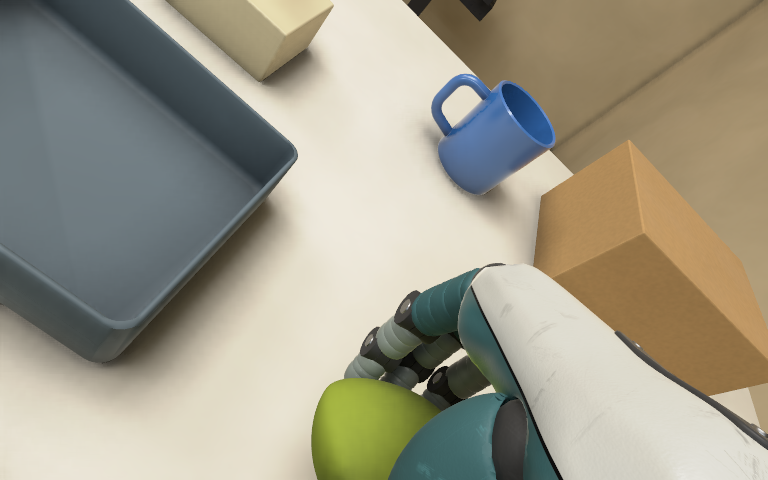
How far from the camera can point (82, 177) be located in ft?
0.79

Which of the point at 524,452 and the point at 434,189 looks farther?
the point at 434,189

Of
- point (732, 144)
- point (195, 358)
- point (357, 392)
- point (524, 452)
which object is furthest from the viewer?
point (732, 144)

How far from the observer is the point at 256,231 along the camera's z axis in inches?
11.53

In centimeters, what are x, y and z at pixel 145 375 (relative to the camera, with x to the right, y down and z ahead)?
(-11.3, 6.4, 21.6)

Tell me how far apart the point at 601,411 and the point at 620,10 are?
2.57m

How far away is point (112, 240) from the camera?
0.23 metres

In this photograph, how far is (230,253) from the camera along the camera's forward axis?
27.4 cm

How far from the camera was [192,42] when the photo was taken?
13.34 inches

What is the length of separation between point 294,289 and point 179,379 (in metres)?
0.09

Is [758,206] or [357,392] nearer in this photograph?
[357,392]

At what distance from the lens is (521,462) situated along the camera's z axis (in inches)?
3.38

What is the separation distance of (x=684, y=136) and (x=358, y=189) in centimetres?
185.2

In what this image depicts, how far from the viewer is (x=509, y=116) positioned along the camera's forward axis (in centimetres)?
40.7

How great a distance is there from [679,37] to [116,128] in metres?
2.58

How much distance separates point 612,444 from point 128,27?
1.007ft

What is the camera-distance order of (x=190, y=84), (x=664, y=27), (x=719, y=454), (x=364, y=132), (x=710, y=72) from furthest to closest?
(x=664, y=27), (x=710, y=72), (x=364, y=132), (x=190, y=84), (x=719, y=454)

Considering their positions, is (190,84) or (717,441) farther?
(190,84)

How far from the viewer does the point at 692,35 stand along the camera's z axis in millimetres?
2110

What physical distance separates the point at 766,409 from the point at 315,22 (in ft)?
3.71

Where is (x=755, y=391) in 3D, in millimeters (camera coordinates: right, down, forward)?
(787, 321, 964)

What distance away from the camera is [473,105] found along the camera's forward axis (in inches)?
23.25

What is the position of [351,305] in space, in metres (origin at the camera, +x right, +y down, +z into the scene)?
(-0.022, 0.045, 0.311)
